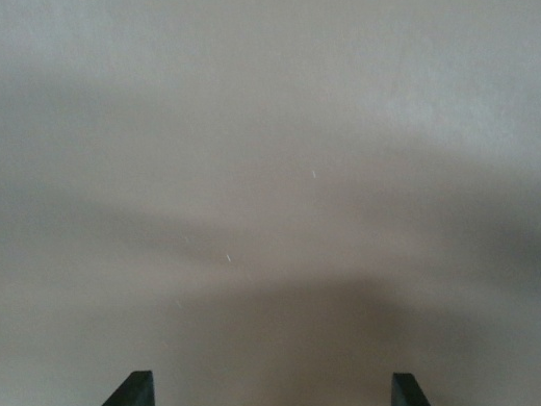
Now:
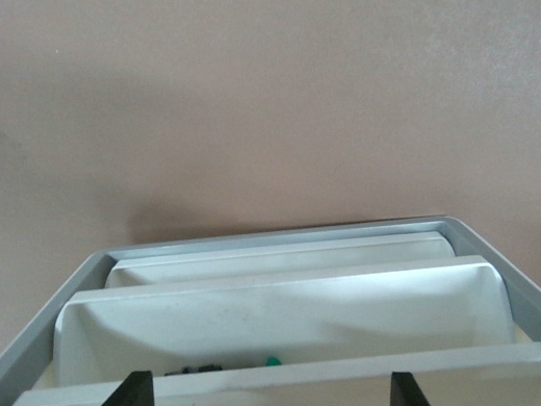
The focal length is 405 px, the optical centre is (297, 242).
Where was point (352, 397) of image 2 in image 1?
out of view
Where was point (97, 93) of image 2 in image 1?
[194, 368]
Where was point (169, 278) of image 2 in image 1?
out of view
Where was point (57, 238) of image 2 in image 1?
out of view
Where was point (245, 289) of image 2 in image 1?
out of view
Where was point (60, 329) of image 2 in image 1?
out of view
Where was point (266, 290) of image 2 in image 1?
out of view
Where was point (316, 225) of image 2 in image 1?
out of view
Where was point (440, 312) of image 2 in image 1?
out of view
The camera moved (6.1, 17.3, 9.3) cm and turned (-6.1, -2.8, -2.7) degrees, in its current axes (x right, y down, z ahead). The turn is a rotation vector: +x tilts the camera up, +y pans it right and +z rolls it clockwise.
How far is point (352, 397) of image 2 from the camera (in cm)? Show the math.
In image 1: out of view, so can't triangulate
Depth by eye ≈ 18.2 cm
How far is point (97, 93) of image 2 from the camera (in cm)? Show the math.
In image 1: (194, 368)
Lens distortion: small
With the camera's turn undone = (194, 368) rotated by (6.1, 2.8, 2.7) degrees = (213, 317)
Parallax in y = 317 - 93 = 224 px
Pixels from centre = 317 - 242 = 75 px
Depth = (focal length × move down - pixels from centre × move ahead) / parallax = (405 × 17.3 - 75 × 9.3) / 224 = (7006.5 - 697.5) / 224 = 6309 / 224 = 28.2 cm
